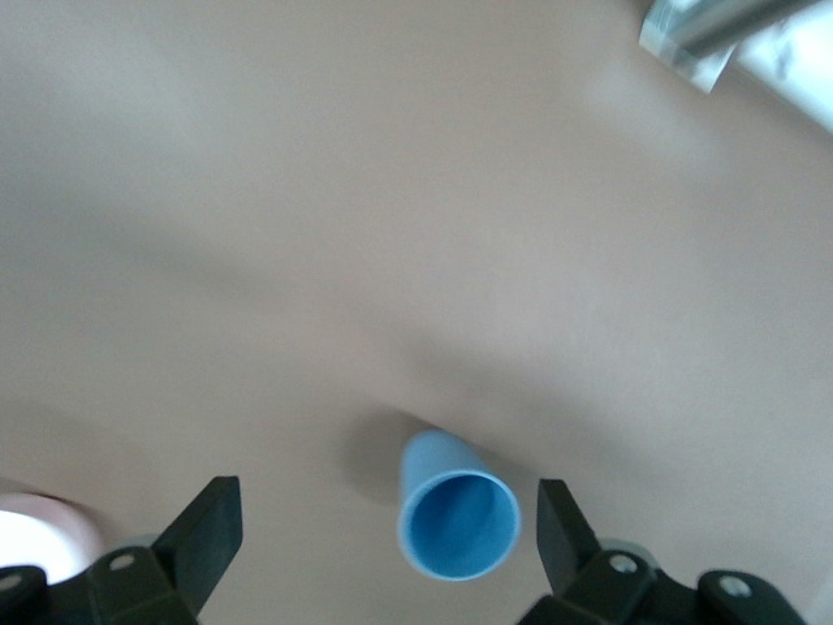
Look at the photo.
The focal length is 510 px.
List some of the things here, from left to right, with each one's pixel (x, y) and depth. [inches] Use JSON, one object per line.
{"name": "white round object", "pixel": [48, 534], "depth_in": 14.9}
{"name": "blue plastic cup", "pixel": [431, 449], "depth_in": 15.2}

